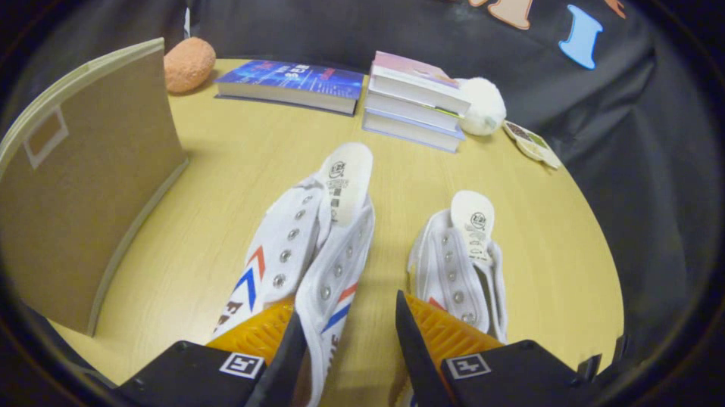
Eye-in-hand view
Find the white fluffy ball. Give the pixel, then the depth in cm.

(482, 107), 39.4 centimeters

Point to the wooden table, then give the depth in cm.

(235, 165), 25.4 centimeters

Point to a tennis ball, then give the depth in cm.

I don't see a tennis ball.

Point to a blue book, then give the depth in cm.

(289, 84), 36.1 centimeters

